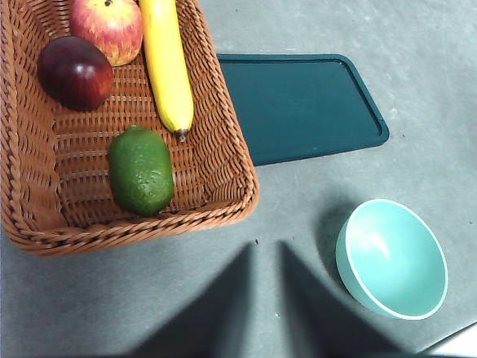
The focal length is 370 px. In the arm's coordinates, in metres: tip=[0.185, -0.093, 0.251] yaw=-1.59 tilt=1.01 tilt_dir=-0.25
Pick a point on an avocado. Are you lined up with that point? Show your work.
Avocado: pixel (142, 170)
Going straight down, the gripper lands at: (172, 354)
Gap right in the picture ~ -0.052 m
Gap up in the picture ~ 0.126 m
Picture right, in the arm's axes = (cos(yaw), sin(yaw)) = (cos(-1.59), sin(-1.59)) = (-0.019, -1.000)
Picture up, in the arm's axes = (-sin(yaw), cos(yaw)) = (1.000, -0.019)
Move = gap right * picture right + gap up * picture up = -0.052 * (-0.019, -1.000) + 0.126 * (1.000, -0.019) = (0.127, 0.050) m
New position = tip + move = (0.185, -0.093) + (0.127, 0.050) = (0.312, -0.043) m
Length of the move = sqrt(0.127**2 + 0.050**2) = 0.136 m
Lined up (within 0.02 m)? 0.136 >= 0.02, so no
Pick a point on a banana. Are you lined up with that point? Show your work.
Banana: pixel (165, 47)
Going straight down, the gripper lands at: (172, 354)
Gap right in the picture ~ -0.057 m
Gap up in the picture ~ 0.274 m
Picture right, in the arm's axes = (cos(yaw), sin(yaw)) = (cos(-1.59), sin(-1.59)) = (-0.019, -1.000)
Picture up, in the arm's axes = (-sin(yaw), cos(yaw)) = (1.000, -0.019)
Move = gap right * picture right + gap up * picture up = -0.057 * (-0.019, -1.000) + 0.274 * (1.000, -0.019) = (0.275, 0.052) m
New position = tip + move = (0.185, -0.093) + (0.275, 0.052) = (0.460, -0.041) m
Length of the move = sqrt(0.275**2 + 0.052**2) = 0.280 m
Lined up (within 0.02 m)? 0.280 >= 0.02, so no
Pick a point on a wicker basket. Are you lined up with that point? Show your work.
Wicker basket: pixel (236, 170)
Going straight down, the gripper lands at: (172, 354)
Gap right in the picture ~ 0.030 m
Gap up in the picture ~ 0.149 m
Picture right, in the arm's axes = (cos(yaw), sin(yaw)) = (cos(-1.59), sin(-1.59)) = (-0.019, -1.000)
Picture up, in the arm's axes = (-sin(yaw), cos(yaw)) = (1.000, -0.019)
Move = gap right * picture right + gap up * picture up = 0.030 * (-0.019, -1.000) + 0.149 * (1.000, -0.019) = (0.148, -0.033) m
New position = tip + move = (0.185, -0.093) + (0.148, -0.033) = (0.333, -0.126) m
Length of the move = sqrt(0.148**2 + (-0.033)**2) = 0.152 m
Lined up (within 0.02 m)? 0.152 >= 0.02, so no
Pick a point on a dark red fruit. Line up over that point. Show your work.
Dark red fruit: pixel (75, 72)
Going straight down, the gripper lands at: (172, 354)
Gap right in the picture ~ -0.124 m
Gap up in the picture ~ 0.205 m
Picture right, in the arm's axes = (cos(yaw), sin(yaw)) = (cos(-1.59), sin(-1.59)) = (-0.019, -1.000)
Picture up, in the arm's axes = (-sin(yaw), cos(yaw)) = (1.000, -0.019)
Move = gap right * picture right + gap up * picture up = -0.124 * (-0.019, -1.000) + 0.205 * (1.000, -0.019) = (0.207, 0.120) m
New position = tip + move = (0.185, -0.093) + (0.207, 0.120) = (0.392, 0.027) m
Length of the move = sqrt(0.207**2 + 0.120**2) = 0.239 m
Lined up to begin with (within 0.02 m)? 0.239 >= 0.02, so no
